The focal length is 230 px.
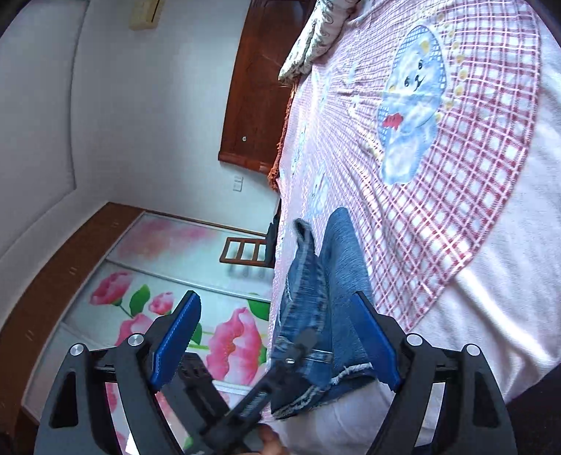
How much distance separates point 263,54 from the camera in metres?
1.512

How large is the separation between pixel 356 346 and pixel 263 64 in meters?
2.045

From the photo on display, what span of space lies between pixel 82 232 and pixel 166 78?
1.872 m

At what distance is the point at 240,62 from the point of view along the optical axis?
1.578 m

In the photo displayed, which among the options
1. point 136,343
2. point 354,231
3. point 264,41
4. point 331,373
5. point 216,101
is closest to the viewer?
point 136,343

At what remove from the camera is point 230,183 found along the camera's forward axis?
89.27 inches

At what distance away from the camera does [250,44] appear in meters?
1.473

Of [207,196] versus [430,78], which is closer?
[430,78]

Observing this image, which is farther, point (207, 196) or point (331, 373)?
point (207, 196)

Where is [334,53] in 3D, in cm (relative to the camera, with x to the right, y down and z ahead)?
(18.3, -58.2, 57.5)

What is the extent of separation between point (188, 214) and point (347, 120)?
8.042ft

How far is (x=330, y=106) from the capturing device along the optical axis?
52.6cm

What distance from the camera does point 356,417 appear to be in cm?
14.3

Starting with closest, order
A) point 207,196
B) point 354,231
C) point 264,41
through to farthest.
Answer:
point 354,231, point 264,41, point 207,196

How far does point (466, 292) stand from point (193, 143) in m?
2.362

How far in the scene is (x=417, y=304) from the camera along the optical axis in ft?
0.408

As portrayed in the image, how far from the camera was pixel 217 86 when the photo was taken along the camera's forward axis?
173.5 centimetres

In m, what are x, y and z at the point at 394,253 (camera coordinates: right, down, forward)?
(0.092, 0.020, 0.166)

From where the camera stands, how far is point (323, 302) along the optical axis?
0.250m

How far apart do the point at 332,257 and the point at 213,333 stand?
5.099 feet

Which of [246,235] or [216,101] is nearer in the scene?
[216,101]

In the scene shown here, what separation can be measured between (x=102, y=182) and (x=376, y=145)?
3.204m

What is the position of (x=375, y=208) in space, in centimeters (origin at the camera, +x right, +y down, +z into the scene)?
(9.6, -2.0, 21.6)
